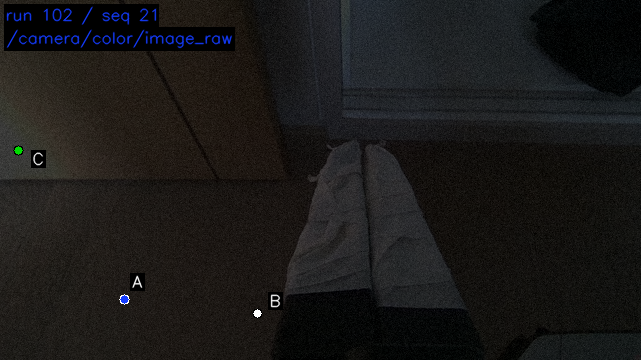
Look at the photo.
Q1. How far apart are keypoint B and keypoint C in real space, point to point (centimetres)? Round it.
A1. ~59 cm.

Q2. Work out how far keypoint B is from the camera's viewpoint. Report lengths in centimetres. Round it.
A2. ~74 cm.

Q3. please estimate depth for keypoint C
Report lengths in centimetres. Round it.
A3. ~81 cm.

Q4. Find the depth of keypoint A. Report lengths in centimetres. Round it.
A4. ~77 cm.

